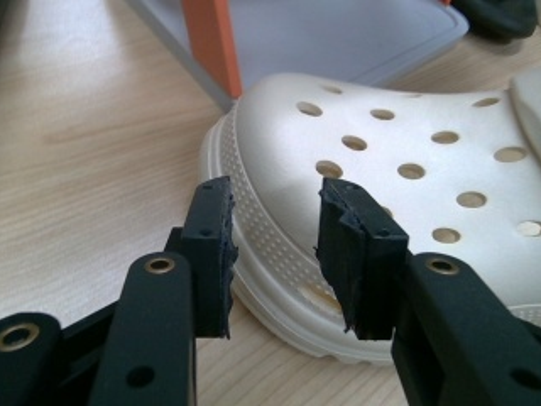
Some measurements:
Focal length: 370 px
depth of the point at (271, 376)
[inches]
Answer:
5.8 in.
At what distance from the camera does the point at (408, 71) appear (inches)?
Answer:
10.9 in.
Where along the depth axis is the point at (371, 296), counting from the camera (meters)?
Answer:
0.081 m.
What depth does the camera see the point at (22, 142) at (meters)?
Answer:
0.161 m.
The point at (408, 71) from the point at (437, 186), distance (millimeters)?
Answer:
156 mm.
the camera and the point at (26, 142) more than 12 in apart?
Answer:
No.
